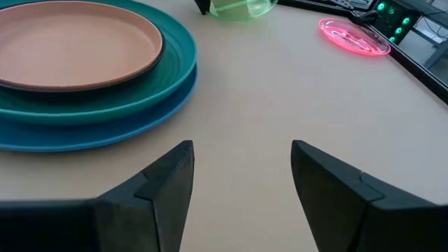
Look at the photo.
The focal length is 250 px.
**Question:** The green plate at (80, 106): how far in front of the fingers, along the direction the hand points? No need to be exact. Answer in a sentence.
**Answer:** Only counting the approach direction, the green plate at (80, 106) is forward of the fingertip plane by 11 centimeters.

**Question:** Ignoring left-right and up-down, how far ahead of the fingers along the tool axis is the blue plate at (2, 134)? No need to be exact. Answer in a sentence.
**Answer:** Ignoring sideways offset, the blue plate at (2, 134) is ahead of the fingertips along the tool axis by 7 centimeters.

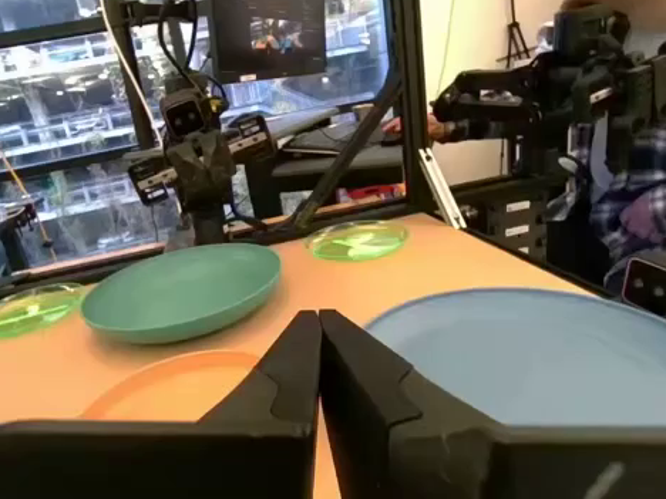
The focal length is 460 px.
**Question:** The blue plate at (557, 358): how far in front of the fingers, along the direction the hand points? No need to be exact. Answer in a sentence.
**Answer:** Only counting the approach direction, the blue plate at (557, 358) is forward of the fingertip plane by 21 centimeters.

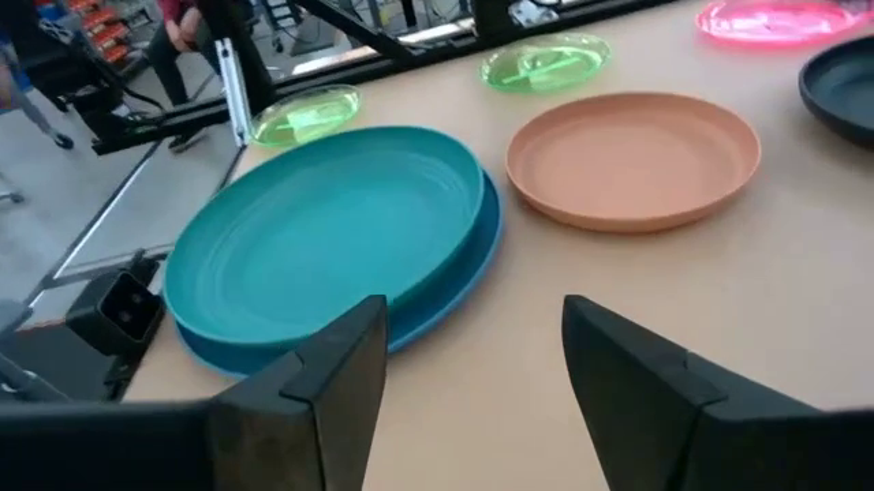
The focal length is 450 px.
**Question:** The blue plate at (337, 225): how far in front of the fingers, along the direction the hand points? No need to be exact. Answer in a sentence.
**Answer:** Only counting the approach direction, the blue plate at (337, 225) is forward of the fingertip plane by 26 centimeters.

